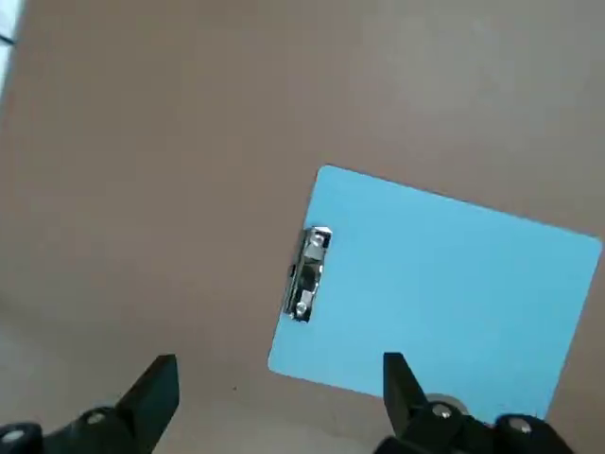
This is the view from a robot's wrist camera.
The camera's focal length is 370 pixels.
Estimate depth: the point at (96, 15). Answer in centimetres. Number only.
35.3
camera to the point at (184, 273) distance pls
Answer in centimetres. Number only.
37.5
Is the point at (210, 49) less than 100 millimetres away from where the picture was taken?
No.
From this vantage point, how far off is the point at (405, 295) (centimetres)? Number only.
38.1
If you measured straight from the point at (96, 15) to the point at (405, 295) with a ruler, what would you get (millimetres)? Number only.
414
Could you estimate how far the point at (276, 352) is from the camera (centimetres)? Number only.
38.3
